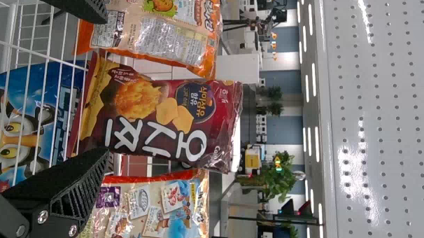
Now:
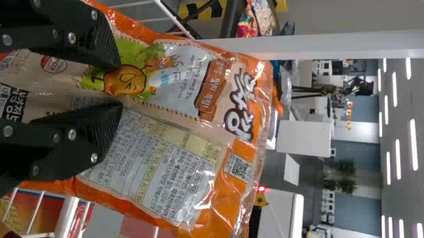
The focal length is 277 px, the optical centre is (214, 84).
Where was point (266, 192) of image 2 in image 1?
hidden
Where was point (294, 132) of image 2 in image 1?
[227, 64]
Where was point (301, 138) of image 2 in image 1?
[234, 70]
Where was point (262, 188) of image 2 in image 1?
hidden
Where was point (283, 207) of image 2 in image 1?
hidden
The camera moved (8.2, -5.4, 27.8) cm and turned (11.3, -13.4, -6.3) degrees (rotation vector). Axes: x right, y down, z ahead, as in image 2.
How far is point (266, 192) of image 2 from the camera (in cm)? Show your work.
Match in image 1: hidden, so can't triangulate
Depth by eye ≈ 294.5 cm
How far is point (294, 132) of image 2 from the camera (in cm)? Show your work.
Match in image 1: (227, 64)
Lens distortion: small
Corrected for the turn = (227, 64) rotated by (-11.3, 13.4, 6.3) degrees = (293, 125)
Shift in y = 125 - 132 = -7 px, too small to triangulate
Depth by eye ≈ 467.2 cm
